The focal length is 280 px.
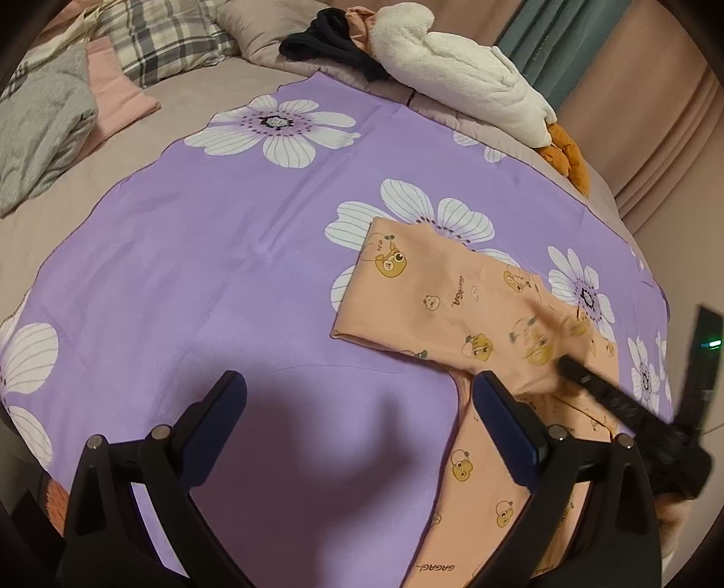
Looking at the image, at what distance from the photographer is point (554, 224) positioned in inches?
18.59

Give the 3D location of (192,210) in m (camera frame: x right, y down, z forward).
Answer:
(-0.155, -0.078, 0.210)

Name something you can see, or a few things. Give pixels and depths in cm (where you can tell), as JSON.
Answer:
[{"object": "white plush toy", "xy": [452, 76], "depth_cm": 39.6}, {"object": "dark garment", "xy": [330, 40]}, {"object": "peach garment", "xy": [452, 308], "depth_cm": 21.0}, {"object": "purple flowered sheet", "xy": [226, 271], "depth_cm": 19.2}, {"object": "plaid pillow", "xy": [158, 35]}]

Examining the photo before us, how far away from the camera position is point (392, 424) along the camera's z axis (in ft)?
0.57

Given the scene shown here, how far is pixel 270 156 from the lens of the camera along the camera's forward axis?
0.28 meters

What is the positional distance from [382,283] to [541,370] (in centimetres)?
16.6

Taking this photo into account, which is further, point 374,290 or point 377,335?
point 374,290

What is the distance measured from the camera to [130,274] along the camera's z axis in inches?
6.26

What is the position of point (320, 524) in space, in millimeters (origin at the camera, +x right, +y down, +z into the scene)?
(-25, 135, 122)

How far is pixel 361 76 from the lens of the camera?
1.564ft

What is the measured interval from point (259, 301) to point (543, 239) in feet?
1.54

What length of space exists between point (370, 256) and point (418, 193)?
0.16 m

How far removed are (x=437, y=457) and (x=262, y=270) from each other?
190 millimetres

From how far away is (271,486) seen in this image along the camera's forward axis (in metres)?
0.13

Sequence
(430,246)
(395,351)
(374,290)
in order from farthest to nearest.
(430,246)
(374,290)
(395,351)

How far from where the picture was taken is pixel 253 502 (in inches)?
4.63

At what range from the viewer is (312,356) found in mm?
182

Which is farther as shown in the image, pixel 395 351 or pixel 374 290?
pixel 374 290
